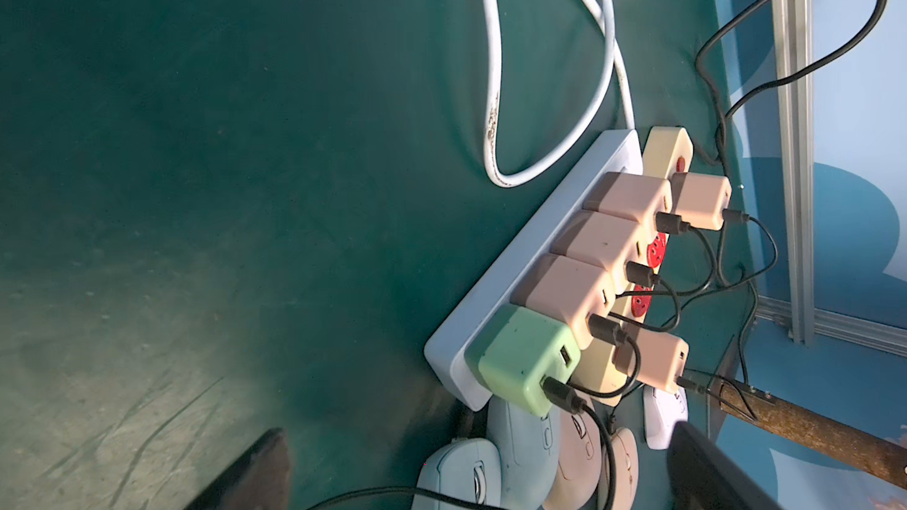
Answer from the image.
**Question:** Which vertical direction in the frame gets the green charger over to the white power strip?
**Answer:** up

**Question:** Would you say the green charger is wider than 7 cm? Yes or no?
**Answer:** No

